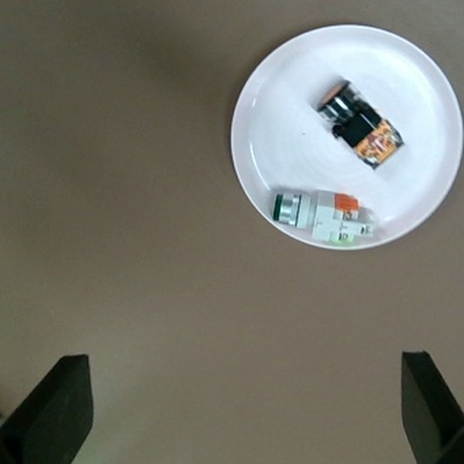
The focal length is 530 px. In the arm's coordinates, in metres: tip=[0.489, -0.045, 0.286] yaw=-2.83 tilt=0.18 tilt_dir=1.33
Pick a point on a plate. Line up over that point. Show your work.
Plate: at (285, 147)
Spot straight below the gripper: (297, 150)
Error right in the picture ≈ -0.010 m
Error up in the picture ≈ 0.002 m
Picture right, in the arm's axes = (cos(yaw), sin(yaw)) = (cos(-2.83), sin(-2.83)) = (-0.952, -0.307)
Picture up, in the arm's axes = (-sin(yaw), cos(yaw)) = (0.307, -0.952)
Move = error right × picture right + error up × picture up = -0.010 × (-0.952, -0.307) + 0.002 × (0.307, -0.952) = (0.010, 0.001) m
Target = tip + move = (0.489, -0.045) + (0.010, 0.001) = (0.499, -0.044) m
Distance to move = √(0.010² + 0.001²) = 0.010 m
Already lined up (within 0.02 m)? 0.010 < 0.02, so yes
